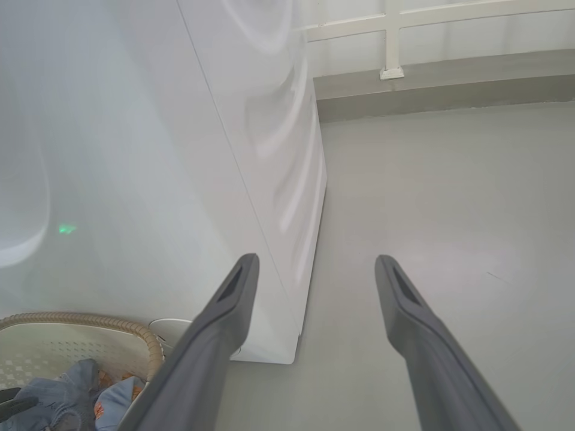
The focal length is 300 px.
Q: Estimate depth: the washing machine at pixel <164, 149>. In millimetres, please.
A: 171 millimetres
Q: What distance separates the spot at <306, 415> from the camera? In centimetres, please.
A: 34.1 centimetres
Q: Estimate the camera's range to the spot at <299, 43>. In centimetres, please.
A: 46.6 centimetres
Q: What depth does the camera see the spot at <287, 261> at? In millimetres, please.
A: 357 millimetres
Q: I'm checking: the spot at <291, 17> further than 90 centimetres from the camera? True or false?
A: false
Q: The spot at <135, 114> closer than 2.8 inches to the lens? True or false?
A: false
